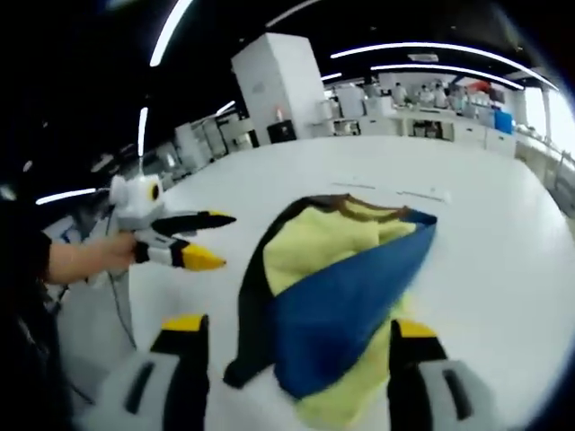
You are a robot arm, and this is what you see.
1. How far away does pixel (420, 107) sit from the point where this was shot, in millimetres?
Maybe 3394 mm.
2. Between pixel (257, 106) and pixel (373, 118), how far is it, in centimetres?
The distance is about 187 cm.
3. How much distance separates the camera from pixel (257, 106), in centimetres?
Depth: 258 cm.
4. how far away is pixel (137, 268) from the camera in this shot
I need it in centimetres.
Looks like 41 cm.
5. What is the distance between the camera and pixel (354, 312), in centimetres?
Close to 15 cm.
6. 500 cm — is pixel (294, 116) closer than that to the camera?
Yes
